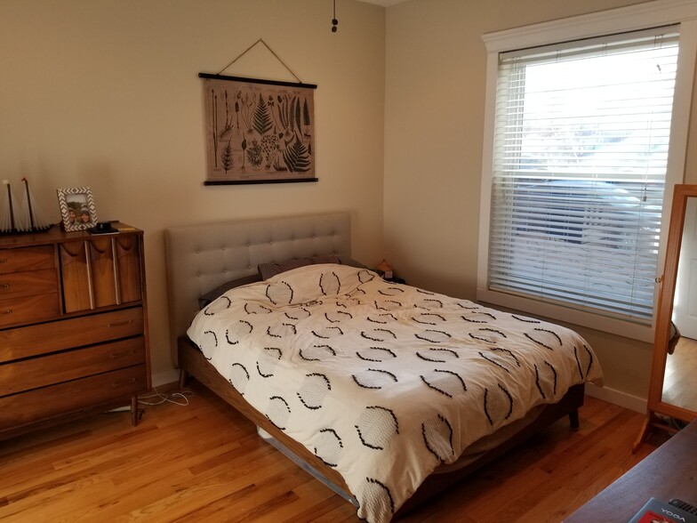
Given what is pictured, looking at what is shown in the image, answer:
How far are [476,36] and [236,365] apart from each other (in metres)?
2.71

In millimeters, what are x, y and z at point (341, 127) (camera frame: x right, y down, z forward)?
(-51, -1030, 4293)

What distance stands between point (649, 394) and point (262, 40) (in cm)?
318

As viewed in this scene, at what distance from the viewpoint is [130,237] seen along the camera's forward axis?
9.46 ft

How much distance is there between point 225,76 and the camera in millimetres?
3580

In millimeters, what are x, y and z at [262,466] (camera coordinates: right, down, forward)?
(-418, 999, 2717)

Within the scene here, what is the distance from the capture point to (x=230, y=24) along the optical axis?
11.8 ft

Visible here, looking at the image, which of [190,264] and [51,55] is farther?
[190,264]

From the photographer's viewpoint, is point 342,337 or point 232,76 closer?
point 342,337

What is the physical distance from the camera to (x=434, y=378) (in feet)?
7.67

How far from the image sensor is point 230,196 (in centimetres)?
375

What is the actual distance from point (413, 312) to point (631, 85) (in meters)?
1.77

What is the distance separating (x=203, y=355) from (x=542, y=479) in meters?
1.94

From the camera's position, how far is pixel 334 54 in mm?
4164

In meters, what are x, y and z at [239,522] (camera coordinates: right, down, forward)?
(-0.45, 1.08, 2.31)

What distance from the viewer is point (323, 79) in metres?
4.12

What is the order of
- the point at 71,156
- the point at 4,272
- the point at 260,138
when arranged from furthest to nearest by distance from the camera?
the point at 260,138 > the point at 71,156 > the point at 4,272

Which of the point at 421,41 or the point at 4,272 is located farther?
the point at 421,41

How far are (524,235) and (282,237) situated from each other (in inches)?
65.4

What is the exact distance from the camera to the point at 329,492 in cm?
251

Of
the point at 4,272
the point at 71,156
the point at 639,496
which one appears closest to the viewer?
the point at 639,496

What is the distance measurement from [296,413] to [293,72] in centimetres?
251

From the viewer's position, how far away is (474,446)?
2.37 metres
